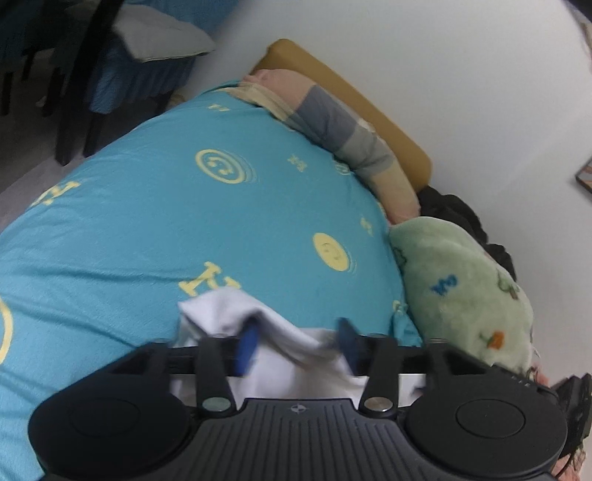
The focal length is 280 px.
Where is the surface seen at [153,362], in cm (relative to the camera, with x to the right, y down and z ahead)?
(-4.8, 3.4, 7.7)

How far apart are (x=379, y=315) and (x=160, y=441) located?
39.5 cm

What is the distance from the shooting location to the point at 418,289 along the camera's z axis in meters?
0.510

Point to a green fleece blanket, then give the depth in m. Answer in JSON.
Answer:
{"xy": [463, 281], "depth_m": 0.457}

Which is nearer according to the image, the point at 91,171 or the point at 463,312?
the point at 91,171

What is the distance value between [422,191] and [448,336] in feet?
2.657

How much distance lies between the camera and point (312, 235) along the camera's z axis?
0.409 metres

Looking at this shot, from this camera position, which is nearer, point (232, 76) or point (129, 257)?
point (129, 257)

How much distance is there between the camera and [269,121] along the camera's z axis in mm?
572

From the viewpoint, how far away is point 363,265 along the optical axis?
0.465 metres

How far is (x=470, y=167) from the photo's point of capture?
1.082m

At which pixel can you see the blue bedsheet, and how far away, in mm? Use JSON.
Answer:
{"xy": [148, 222], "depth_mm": 229}

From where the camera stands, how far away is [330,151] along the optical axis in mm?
699

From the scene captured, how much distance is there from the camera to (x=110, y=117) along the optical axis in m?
0.774

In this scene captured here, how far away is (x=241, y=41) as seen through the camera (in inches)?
33.27

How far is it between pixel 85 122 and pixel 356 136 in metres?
0.810

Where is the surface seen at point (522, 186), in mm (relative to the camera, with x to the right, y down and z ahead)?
(1089, -353, 991)

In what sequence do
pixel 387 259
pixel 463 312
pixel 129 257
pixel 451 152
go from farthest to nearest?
1. pixel 451 152
2. pixel 387 259
3. pixel 463 312
4. pixel 129 257

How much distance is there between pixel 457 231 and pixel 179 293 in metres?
0.542
